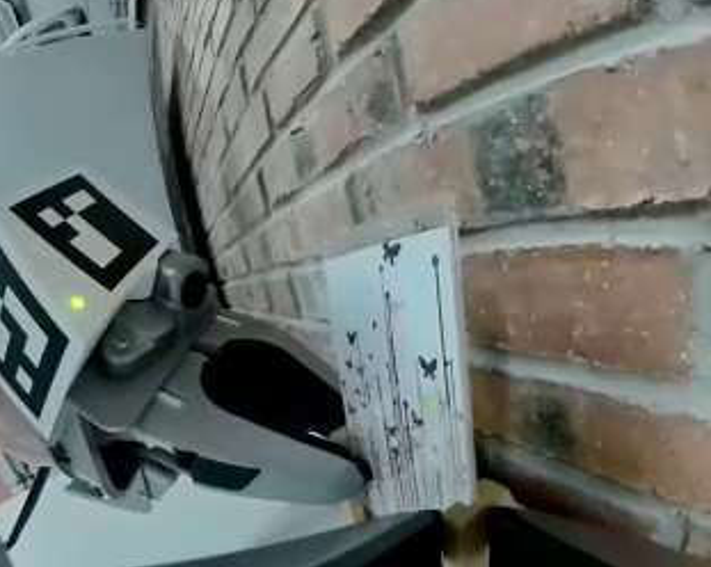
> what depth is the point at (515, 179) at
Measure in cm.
roughly 12.1 centimetres
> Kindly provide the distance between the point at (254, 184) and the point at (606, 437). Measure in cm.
roughly 41.5 centimetres
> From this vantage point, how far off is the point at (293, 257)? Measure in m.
roughly 0.360 metres
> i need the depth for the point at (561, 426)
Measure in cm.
roughly 12.6 centimetres
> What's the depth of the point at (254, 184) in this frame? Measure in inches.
roughly 16.2 inches
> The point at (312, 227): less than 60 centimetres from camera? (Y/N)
Y
